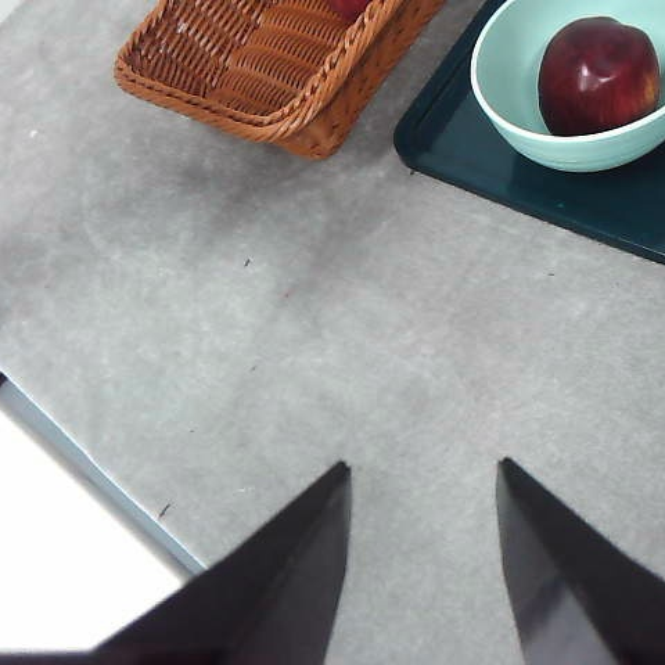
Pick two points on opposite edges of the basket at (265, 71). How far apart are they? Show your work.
True size ≈ 18.6 cm
Opposite edges: (115, 79), (384, 79)
Size in the image = 384 - 115 = 269 px
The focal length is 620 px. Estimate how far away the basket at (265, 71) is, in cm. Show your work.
Depth = focal length · true size / size in the image = 620 · 18.6 / 269 = 42.9 cm
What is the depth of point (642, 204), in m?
0.329
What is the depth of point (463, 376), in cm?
32.4
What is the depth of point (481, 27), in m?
0.421
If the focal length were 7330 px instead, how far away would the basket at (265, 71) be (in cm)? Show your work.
Depth = focal length · true size / size in the image = 7330 · 18.6 / 269 = 506.8 cm
